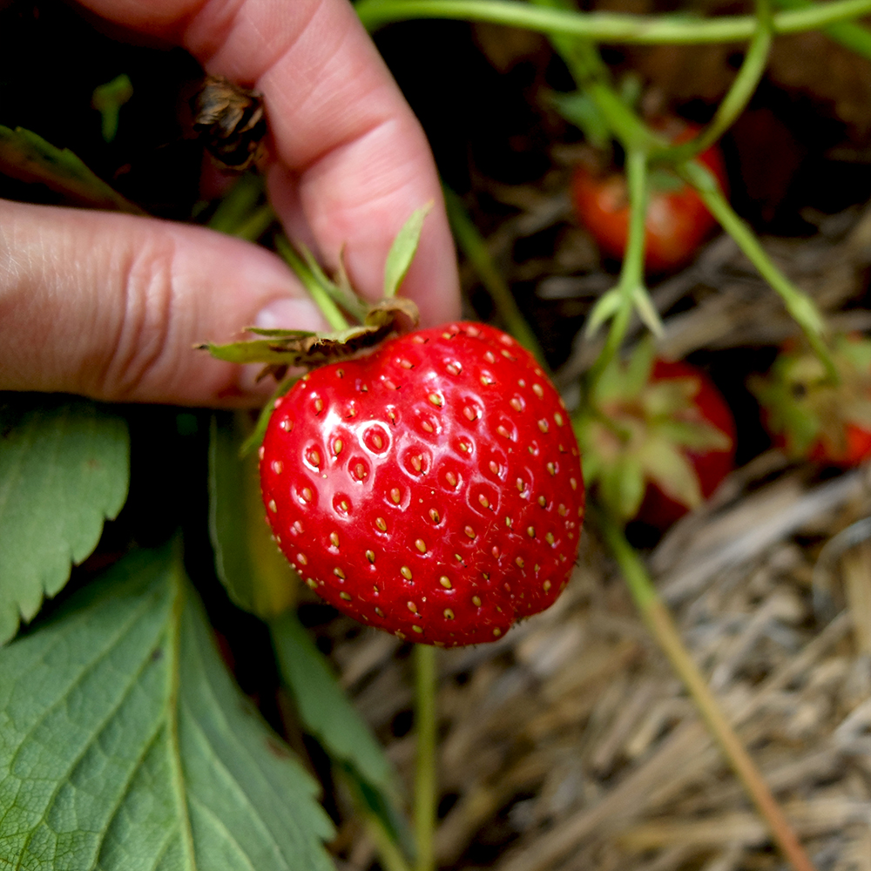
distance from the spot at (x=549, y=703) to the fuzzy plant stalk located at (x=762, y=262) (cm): 7.7
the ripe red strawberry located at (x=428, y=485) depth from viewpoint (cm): 12.5
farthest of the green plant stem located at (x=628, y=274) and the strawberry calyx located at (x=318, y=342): green plant stem
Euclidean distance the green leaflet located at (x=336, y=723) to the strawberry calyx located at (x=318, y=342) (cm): 5.9
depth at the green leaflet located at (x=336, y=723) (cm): 15.8
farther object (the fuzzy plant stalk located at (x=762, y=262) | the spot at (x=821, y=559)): spot at (x=821, y=559)
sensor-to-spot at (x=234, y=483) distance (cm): 14.7
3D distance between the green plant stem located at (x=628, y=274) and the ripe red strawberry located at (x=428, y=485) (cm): 4.6
